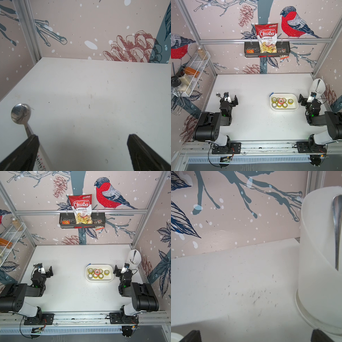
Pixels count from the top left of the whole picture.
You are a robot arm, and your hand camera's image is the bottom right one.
the tall white cylindrical cup at (340, 292) axial distance ahead of gripper = 1.8 inches
the tall white cylindrical cup at (340, 292) left-right relation to gripper = right
